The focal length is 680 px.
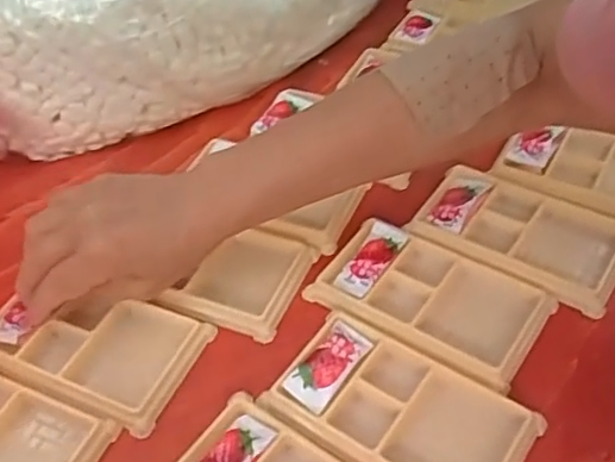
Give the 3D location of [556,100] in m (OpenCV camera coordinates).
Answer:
(0.147, -0.077, 0.401)

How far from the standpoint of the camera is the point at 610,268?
1.400 feet

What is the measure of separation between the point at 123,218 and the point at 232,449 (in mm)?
143

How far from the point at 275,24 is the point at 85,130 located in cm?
17.3

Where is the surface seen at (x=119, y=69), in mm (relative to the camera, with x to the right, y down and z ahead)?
(-139, -119, 505)

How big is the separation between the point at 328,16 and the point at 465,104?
238mm

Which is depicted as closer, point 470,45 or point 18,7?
point 470,45

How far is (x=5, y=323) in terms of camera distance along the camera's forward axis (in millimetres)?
421

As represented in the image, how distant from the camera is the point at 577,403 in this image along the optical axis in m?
0.369

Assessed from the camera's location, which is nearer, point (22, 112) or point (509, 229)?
point (509, 229)

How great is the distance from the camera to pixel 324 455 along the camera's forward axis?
1.144 feet

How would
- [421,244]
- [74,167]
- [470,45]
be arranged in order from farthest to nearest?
[74,167] → [421,244] → [470,45]

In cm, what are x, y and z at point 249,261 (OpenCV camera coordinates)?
(-3.9, 2.0, 45.0)

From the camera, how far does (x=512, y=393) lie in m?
0.375

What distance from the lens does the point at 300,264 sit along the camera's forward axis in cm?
44.5

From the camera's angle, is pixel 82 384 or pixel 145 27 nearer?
pixel 82 384

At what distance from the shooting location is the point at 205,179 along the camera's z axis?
403 millimetres

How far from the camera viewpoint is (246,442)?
35.6 centimetres

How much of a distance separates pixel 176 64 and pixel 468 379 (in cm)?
31.6

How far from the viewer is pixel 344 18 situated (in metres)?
0.612

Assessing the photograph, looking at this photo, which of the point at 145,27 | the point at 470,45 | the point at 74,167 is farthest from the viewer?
the point at 74,167

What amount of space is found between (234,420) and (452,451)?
4.67 inches
